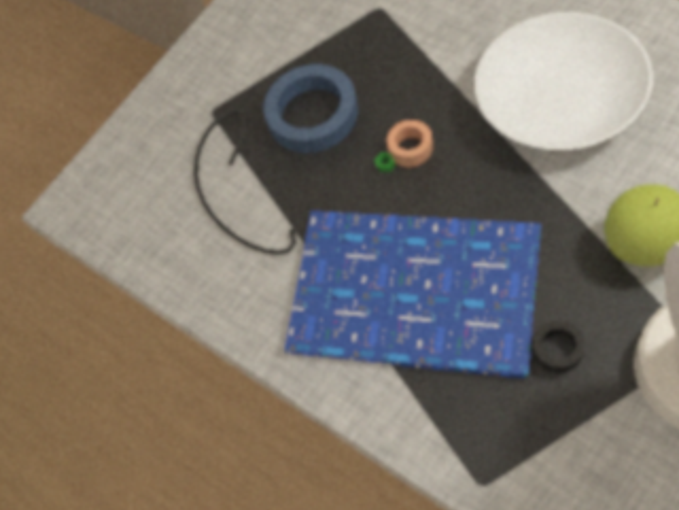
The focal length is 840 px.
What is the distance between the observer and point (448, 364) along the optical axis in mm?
834

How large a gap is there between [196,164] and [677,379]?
0.570 m

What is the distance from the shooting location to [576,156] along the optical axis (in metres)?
0.940

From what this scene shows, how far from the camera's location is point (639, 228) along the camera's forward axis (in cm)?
81.3

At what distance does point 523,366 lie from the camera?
82.2cm

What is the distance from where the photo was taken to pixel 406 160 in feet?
3.137

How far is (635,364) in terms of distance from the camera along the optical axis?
0.811 metres

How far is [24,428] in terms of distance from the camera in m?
1.612

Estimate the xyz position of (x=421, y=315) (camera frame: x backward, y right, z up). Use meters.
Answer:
(-0.864, 0.082, -0.063)

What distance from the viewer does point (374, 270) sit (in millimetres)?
896

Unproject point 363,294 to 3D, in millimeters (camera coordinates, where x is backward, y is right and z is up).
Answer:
(-885, 25, -42)

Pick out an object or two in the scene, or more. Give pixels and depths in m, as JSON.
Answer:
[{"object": "bowl", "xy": [563, 81], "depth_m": 0.984}, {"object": "book", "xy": [416, 292], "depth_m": 0.877}]
